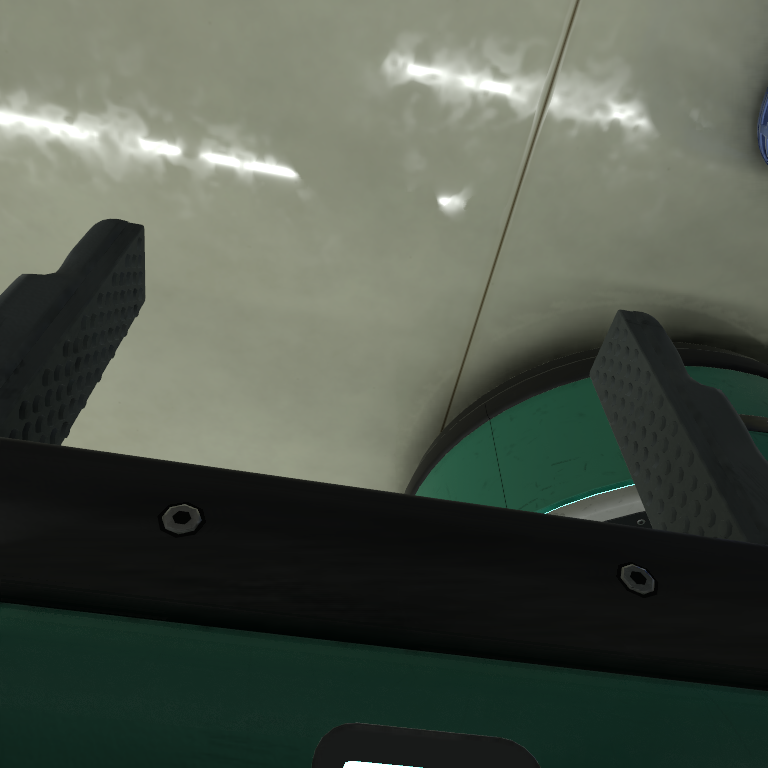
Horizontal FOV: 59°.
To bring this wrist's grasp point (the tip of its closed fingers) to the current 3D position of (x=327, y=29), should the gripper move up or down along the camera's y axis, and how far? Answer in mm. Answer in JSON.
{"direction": "up", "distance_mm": 294}

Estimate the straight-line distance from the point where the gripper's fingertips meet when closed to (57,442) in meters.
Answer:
0.08

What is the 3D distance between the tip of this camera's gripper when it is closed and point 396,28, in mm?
528

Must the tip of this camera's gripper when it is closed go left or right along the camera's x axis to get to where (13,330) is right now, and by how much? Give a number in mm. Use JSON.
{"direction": "left", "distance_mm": 60}

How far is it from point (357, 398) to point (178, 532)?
0.78 meters

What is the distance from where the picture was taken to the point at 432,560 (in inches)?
2.88

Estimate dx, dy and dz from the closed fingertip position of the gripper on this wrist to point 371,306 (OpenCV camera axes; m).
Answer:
(-0.014, -0.068, 0.604)

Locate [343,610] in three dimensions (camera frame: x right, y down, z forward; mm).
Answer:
(-4, 22, 66)

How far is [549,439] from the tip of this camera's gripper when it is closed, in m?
0.53

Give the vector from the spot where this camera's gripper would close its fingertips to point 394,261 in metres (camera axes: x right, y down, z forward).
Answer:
(0.012, -0.113, 0.571)

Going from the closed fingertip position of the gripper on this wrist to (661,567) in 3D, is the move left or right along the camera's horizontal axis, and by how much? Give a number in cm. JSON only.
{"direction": "right", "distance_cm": 3.2}

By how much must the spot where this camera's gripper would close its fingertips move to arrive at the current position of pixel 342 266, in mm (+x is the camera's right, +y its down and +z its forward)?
(-45, -108, 575)

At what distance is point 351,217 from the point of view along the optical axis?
70.5 cm

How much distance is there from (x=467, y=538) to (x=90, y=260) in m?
0.10

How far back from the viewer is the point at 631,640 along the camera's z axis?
70 millimetres

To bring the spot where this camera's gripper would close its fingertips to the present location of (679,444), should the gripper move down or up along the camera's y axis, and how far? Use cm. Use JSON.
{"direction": "down", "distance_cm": 3.1}

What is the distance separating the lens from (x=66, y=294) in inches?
4.81

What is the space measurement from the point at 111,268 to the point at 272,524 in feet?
0.27

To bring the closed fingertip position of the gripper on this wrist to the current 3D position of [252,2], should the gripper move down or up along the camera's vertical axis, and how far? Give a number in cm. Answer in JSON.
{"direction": "up", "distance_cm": 31.1}

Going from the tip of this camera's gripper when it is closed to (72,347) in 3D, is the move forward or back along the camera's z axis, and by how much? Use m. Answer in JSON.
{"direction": "back", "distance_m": 0.047}
